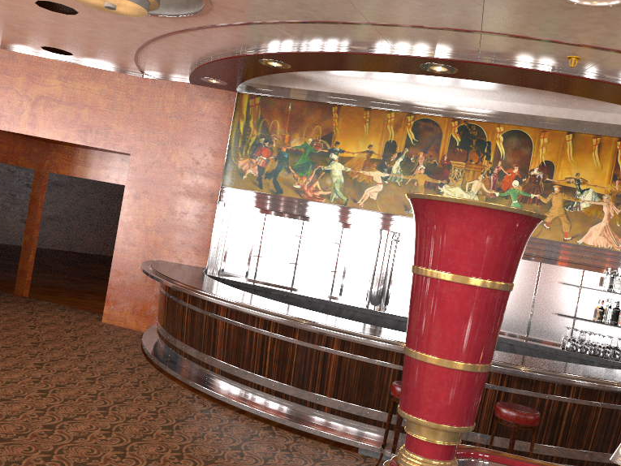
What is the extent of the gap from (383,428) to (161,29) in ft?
14.8

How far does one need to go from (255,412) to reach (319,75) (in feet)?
15.0

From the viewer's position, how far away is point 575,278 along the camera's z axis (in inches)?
350

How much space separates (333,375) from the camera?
6.53 m

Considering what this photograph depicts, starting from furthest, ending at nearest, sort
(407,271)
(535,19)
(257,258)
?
(257,258)
(407,271)
(535,19)

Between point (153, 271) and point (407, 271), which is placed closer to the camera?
point (153, 271)

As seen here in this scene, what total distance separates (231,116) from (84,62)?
223 cm

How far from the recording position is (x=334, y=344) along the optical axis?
257 inches

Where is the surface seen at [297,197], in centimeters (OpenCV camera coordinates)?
(-18, -48, 978)

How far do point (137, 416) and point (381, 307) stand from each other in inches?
162

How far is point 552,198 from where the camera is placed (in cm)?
882

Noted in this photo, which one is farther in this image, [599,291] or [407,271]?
[407,271]

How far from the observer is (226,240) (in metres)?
10.3

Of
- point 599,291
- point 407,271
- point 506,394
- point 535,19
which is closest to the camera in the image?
point 535,19

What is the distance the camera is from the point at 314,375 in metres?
6.61

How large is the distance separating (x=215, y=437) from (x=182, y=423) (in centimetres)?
40

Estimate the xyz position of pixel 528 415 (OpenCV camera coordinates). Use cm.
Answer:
(168, 141, 559)

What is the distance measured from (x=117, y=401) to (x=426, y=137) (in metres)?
5.10

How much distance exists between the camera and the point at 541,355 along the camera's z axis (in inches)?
337

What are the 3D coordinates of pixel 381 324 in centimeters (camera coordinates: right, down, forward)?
(89, 116, 913)

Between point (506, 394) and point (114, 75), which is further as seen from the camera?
point (114, 75)

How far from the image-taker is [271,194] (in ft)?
32.3

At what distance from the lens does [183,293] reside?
311 inches
